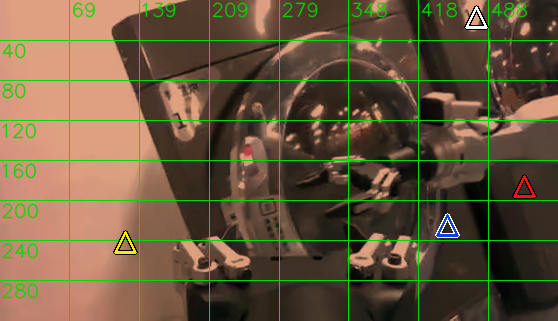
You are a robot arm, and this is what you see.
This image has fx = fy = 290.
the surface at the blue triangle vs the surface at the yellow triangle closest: the surface at the blue triangle
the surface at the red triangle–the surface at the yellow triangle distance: 1.42 m
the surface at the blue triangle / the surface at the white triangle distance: 0.54 m
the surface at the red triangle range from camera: 0.75 m
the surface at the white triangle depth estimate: 0.74 m
